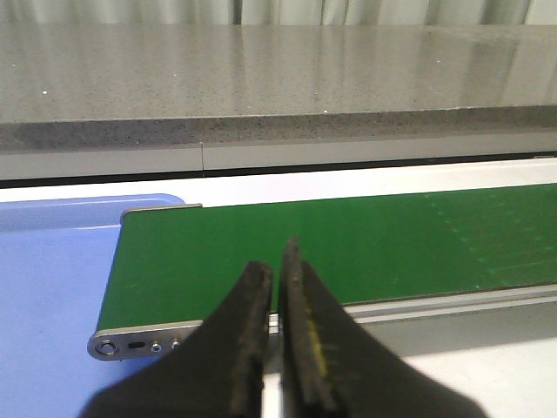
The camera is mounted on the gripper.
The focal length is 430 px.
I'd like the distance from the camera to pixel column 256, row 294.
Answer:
Somewhere near 0.096 m.
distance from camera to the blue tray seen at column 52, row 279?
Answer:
Estimated at 0.434 m.
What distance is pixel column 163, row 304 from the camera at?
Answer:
Depth: 0.328 m.
